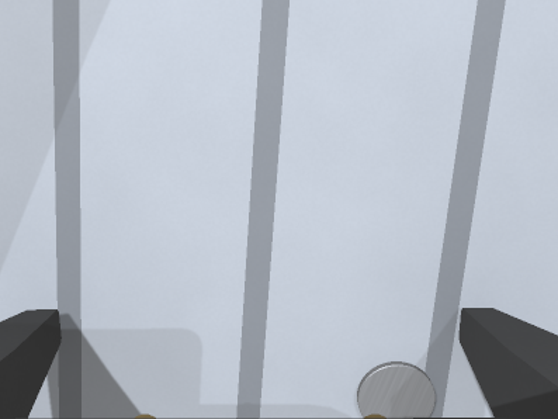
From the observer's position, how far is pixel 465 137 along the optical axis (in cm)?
13.5

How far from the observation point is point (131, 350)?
0.149m

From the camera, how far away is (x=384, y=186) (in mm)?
138

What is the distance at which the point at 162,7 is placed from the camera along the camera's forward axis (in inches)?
4.91

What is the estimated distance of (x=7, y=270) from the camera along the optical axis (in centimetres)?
14.2

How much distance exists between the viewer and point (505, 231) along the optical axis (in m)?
0.141

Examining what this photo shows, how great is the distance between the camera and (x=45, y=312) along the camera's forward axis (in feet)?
0.456

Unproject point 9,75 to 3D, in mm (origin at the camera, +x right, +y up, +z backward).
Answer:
(-63, 31, -128)

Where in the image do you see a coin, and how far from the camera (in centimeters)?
(397,391), 15.1 centimeters

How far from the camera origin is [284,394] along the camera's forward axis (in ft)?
0.504
